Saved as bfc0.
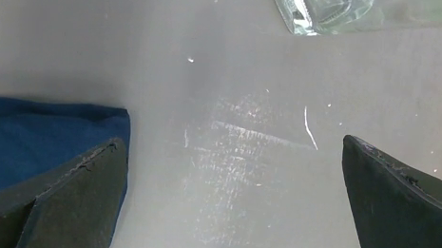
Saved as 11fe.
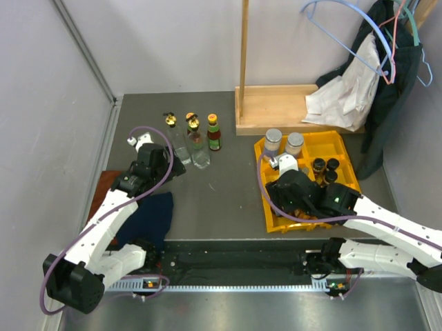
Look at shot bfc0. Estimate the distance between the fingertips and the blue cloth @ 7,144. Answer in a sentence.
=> The gap between the jaw tips and the blue cloth @ 7,144 is about 15.7 cm.
